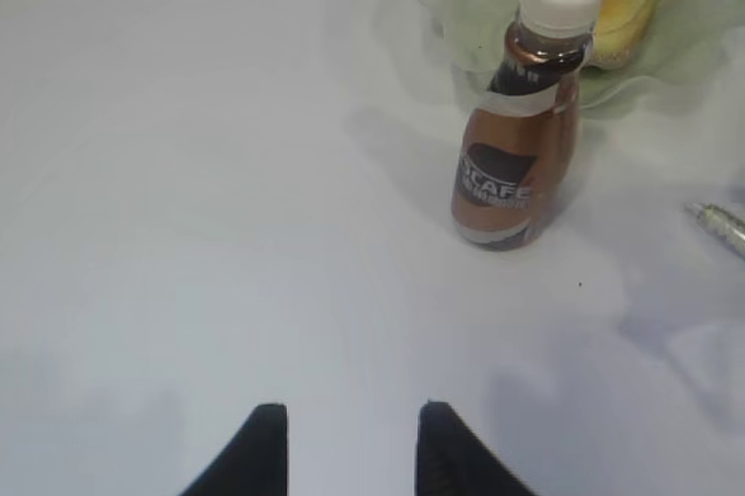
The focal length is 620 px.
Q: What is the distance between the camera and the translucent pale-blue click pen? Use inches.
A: Approximately 15.3 inches
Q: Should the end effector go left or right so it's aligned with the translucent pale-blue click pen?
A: Right
